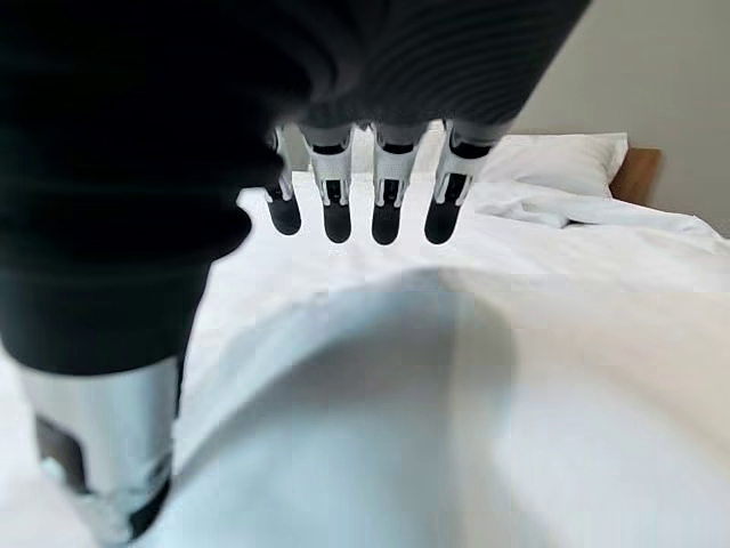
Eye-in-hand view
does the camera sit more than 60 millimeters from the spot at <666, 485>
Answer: Yes
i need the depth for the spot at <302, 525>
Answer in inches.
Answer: Depth: 3.7 inches.
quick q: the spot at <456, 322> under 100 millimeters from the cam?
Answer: No
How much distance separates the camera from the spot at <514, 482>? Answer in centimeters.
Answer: Maybe 10.3 centimeters.
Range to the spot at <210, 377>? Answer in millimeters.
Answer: 146 millimeters from the camera.
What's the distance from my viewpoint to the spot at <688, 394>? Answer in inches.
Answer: Maybe 5.0 inches.
